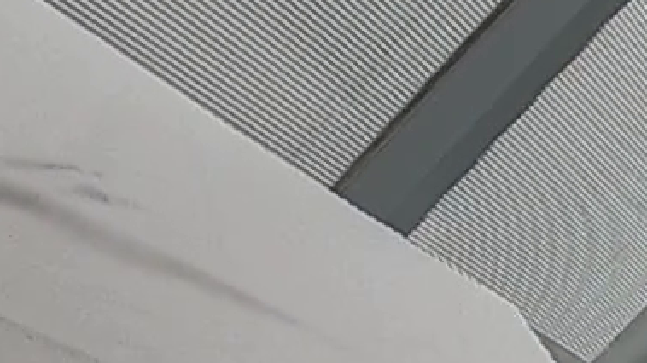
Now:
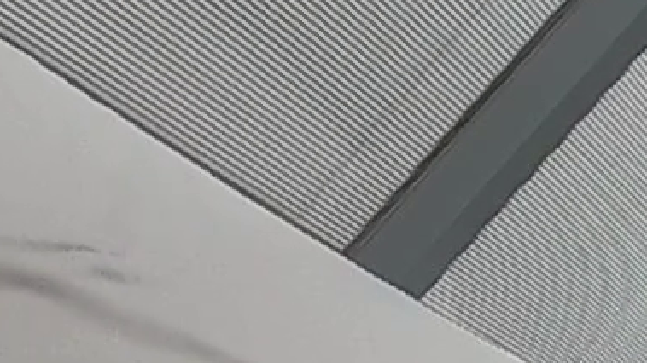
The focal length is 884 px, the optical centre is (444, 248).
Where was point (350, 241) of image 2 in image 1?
[339, 176]
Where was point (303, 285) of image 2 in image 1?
[290, 218]
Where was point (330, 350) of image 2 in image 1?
[315, 281]
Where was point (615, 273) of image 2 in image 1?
[603, 219]
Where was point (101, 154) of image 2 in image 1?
[89, 82]
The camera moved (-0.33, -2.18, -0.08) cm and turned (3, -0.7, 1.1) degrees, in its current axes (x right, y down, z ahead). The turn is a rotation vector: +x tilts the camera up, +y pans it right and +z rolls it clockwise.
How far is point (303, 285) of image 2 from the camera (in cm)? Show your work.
Match in image 1: (290, 218)
Lens distortion: small
Corrected for the turn = (290, 218) rotated by (-3, 0.7, -1.1) degrees = (301, 267)
Disparity in y = 267 - 285 = -18 px
Pixels from centre = 267 - 248 = 19 px
Depth = (focal length · move down - pixels from centre · move ahead) / disparity = (884 · (-2.18) - 19 · (-0.08)) / (-18) = (-1927.12 - (-1.52)) / (-18) = -1925.6 / (-18) = 107.0 cm
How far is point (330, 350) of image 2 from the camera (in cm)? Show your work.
Match in image 1: (315, 281)
Lens distortion: small
Corrected for the turn = (315, 281) rotated by (-3, 0.7, -1.1) degrees = (327, 330)
Disparity in y = 330 - 350 = -20 px
Pixels from centre = 330 - 248 = 82 px
Depth = (focal length · move down - pixels from centre · move ahead) / disparity = (884 · (-2.18) - 82 · (-0.08)) / (-20) = (-1927.12 - (-6.56)) / (-20) = -1920.56 / (-20) = 96.0 cm
